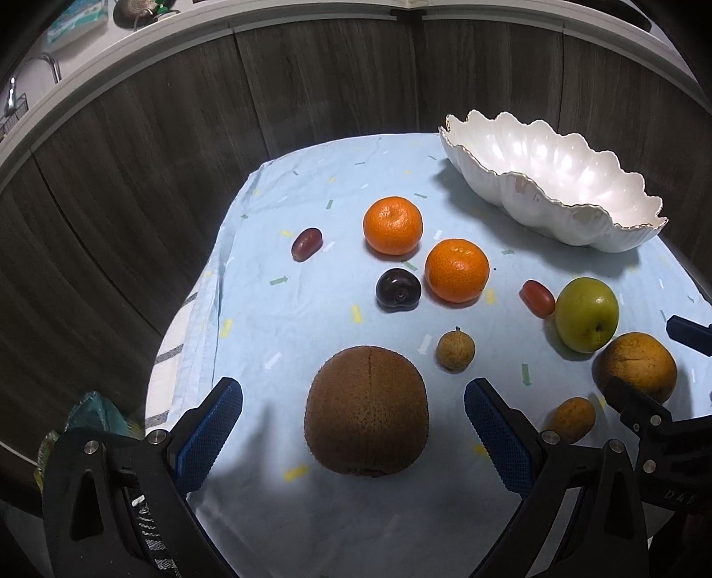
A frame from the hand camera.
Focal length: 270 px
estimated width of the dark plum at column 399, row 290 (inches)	1.2
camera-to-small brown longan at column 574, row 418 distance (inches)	3.8
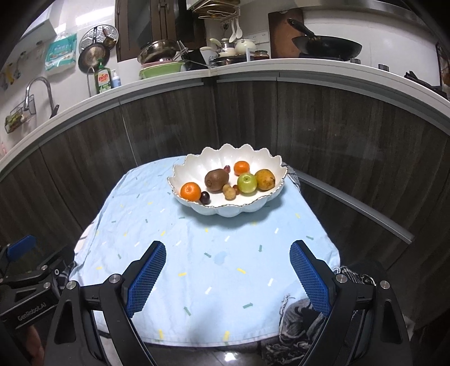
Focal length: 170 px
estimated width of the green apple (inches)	1.8
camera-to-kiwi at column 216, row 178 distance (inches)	16.2
